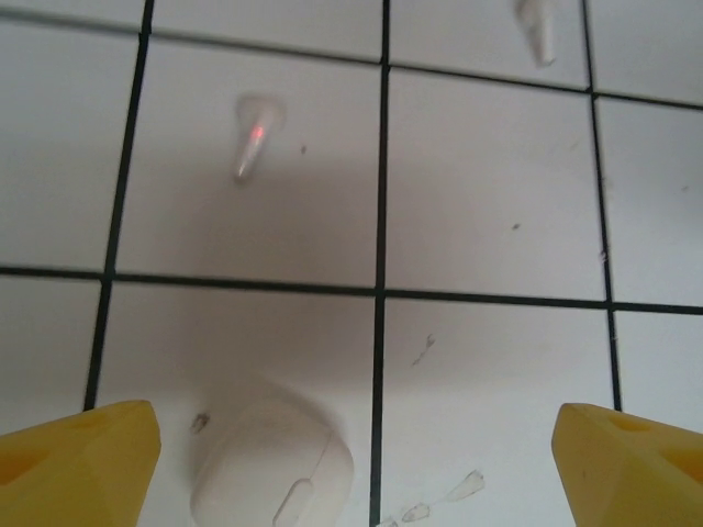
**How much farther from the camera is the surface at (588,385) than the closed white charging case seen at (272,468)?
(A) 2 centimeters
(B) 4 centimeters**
B

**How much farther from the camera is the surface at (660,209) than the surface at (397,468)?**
4 centimeters

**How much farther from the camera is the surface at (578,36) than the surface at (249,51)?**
3 centimeters

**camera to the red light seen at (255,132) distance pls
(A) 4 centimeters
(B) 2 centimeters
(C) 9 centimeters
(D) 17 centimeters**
D

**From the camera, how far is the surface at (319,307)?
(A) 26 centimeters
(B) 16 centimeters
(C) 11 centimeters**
B

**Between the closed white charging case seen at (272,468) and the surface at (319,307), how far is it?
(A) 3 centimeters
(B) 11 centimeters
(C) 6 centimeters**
C

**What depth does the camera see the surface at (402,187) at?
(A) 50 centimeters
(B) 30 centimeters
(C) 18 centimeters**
C

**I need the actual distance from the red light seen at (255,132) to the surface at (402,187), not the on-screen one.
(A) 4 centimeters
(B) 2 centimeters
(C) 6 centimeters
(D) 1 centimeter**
C

